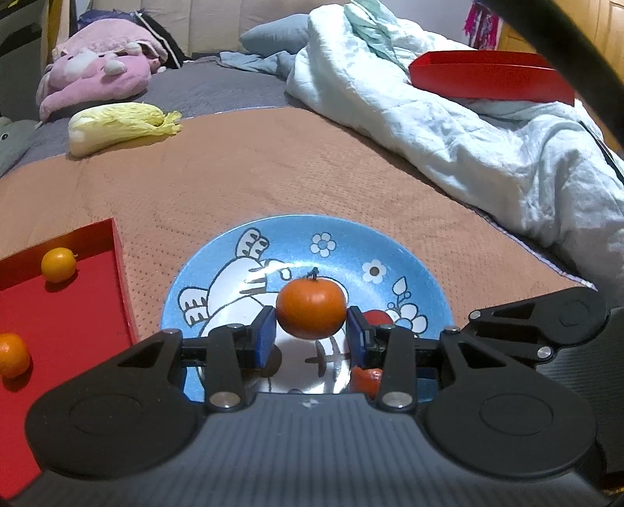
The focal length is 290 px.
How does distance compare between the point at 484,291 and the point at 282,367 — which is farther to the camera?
the point at 484,291

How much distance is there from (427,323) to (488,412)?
16.4cm

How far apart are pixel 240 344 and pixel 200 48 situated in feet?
6.05

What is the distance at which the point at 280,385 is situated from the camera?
0.569 ft

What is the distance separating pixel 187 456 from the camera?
1.59 inches

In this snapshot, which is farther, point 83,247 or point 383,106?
point 383,106

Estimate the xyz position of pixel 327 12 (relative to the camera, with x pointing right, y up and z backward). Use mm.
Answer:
(40, 643, -615)

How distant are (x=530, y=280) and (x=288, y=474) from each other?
33.9 cm

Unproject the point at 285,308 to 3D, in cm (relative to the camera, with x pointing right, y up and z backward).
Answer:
(-1.4, -3.3, -14.7)

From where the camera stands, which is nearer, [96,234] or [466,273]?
[96,234]

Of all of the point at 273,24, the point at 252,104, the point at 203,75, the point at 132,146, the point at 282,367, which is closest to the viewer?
the point at 282,367

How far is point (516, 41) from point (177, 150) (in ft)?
7.76

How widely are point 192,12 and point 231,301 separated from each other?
182.5 cm

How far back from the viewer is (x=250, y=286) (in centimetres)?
23.1

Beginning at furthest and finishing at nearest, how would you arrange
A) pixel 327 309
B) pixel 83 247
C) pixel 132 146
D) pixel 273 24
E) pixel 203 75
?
pixel 273 24 → pixel 203 75 → pixel 132 146 → pixel 83 247 → pixel 327 309

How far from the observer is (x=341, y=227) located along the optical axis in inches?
10.16

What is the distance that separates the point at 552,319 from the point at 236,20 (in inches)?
76.65

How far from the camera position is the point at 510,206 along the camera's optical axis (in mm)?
323

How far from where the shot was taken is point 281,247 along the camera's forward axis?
25.6cm

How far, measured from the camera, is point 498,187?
328 mm

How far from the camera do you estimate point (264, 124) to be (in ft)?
1.59

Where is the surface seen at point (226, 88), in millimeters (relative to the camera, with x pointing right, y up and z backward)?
(-246, 450, -727)

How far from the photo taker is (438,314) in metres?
0.20
